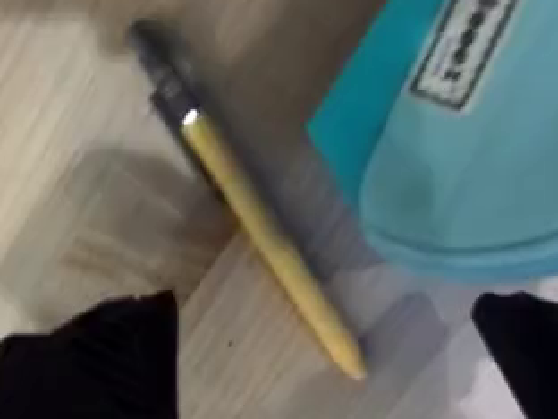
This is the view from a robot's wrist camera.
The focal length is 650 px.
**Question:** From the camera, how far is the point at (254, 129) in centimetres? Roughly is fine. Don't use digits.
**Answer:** twenty-two centimetres

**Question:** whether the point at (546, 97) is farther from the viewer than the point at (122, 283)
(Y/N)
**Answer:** N

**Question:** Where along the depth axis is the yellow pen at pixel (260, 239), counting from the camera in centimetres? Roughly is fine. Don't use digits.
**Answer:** twenty-two centimetres

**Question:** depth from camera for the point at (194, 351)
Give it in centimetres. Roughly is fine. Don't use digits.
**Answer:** twenty-four centimetres

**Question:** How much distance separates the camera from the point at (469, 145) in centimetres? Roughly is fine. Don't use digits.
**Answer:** eighteen centimetres

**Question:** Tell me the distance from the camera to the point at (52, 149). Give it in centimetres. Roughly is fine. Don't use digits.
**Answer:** twenty-one centimetres

